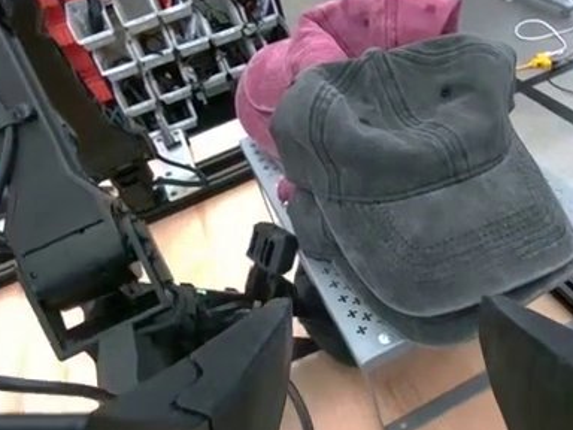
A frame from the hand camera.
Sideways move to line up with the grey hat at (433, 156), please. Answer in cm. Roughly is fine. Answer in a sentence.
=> The off-center distance of the grey hat at (433, 156) from the gripper centerline is 5 cm right.
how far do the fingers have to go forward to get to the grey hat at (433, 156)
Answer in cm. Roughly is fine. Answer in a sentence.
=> The approach-axis offset between the TCP and the grey hat at (433, 156) is 19 cm.
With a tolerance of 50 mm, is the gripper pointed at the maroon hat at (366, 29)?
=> nope
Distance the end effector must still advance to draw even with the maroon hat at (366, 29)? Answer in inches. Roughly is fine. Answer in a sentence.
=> Along the gripper's pointing direction, the maroon hat at (366, 29) lies ahead of the fingertips by 15 in.
